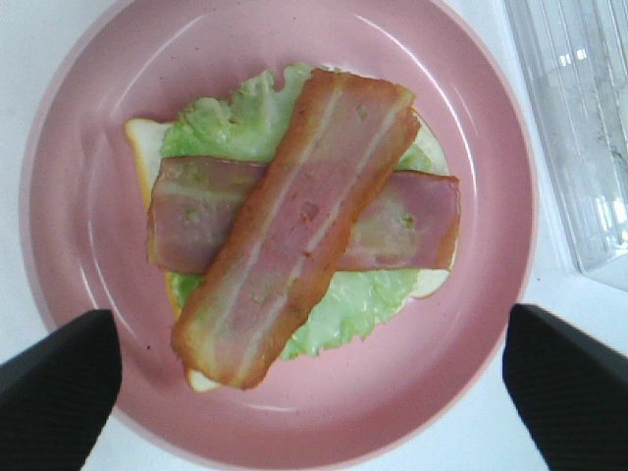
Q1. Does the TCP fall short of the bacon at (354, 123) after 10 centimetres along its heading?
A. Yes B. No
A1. B.

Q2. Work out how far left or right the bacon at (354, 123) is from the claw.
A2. right: 0.018 metres

